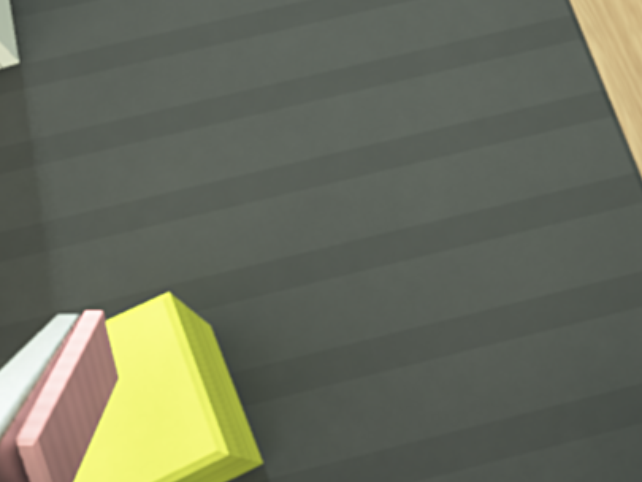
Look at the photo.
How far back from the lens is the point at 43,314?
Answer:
153 millimetres
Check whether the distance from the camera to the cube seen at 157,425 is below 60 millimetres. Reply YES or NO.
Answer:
NO
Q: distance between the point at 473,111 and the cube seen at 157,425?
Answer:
87 millimetres
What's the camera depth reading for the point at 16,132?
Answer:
168 millimetres
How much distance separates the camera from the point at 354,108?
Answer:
159 millimetres
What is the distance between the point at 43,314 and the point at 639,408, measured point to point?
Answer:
113 millimetres
